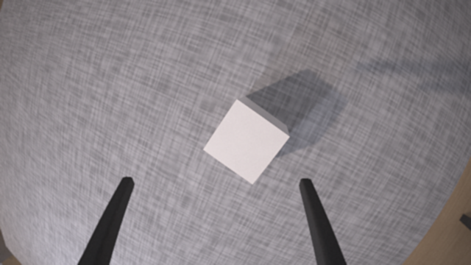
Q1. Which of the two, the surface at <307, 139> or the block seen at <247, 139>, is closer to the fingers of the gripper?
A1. block seen at <247, 139>

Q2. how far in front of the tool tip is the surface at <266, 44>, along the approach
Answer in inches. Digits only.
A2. 6

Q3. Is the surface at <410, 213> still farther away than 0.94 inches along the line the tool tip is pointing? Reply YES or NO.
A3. YES

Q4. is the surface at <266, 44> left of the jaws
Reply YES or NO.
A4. NO

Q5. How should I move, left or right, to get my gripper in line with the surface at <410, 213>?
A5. right

